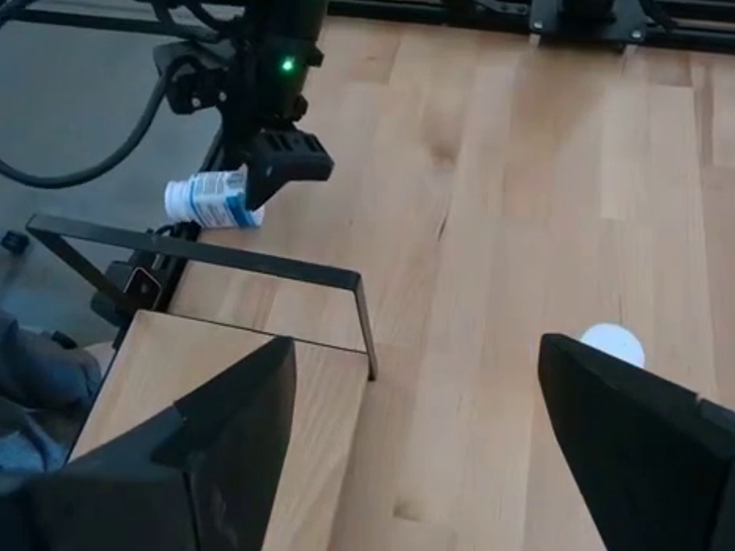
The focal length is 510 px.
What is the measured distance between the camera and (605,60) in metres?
0.568

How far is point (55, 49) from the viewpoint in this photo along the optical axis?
5.920ft

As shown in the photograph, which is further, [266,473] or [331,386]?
[331,386]

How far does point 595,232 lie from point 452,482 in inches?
10.33

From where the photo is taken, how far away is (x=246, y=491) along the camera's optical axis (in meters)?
0.076

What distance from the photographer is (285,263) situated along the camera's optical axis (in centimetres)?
27.0

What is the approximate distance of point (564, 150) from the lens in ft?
1.691

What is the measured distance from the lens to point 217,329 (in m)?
0.401

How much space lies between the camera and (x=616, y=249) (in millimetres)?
459

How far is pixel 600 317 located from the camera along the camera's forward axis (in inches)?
16.99

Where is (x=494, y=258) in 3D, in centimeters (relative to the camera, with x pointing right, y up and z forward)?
(11.8, 1.5, 46.5)

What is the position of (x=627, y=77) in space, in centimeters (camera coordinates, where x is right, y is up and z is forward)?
(29.0, 22.1, 55.4)

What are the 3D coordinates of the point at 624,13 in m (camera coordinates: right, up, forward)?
(0.293, 0.299, 0.564)

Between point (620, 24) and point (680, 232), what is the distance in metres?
0.262

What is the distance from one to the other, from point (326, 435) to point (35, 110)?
5.929ft

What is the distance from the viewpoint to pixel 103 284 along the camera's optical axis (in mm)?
374

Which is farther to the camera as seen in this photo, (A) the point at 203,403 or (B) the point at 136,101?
(B) the point at 136,101

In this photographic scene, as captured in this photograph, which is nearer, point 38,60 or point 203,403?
point 203,403

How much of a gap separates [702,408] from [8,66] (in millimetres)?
2278

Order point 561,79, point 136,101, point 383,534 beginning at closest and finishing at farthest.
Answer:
point 383,534 < point 561,79 < point 136,101

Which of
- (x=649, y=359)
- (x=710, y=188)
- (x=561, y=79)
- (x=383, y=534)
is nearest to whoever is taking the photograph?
(x=383, y=534)

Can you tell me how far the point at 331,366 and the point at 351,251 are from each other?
0.134 metres

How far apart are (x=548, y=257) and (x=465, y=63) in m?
0.264
